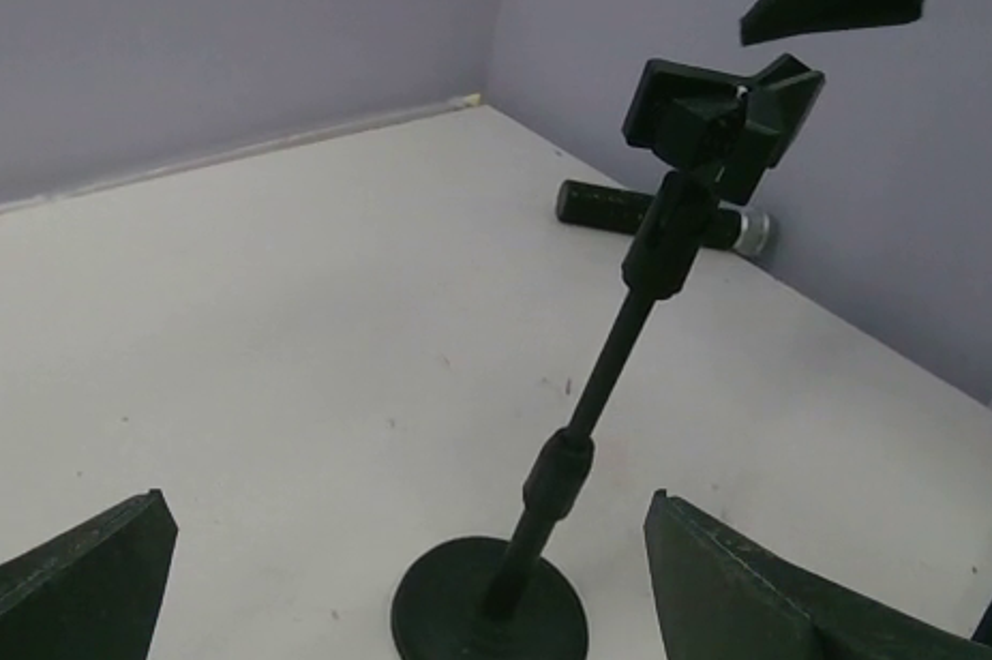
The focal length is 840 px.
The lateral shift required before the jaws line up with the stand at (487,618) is 0.03 m right.
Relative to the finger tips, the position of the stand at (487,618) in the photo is lower.
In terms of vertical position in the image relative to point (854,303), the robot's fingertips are further down.
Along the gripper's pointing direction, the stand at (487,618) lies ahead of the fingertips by 0.12 m.
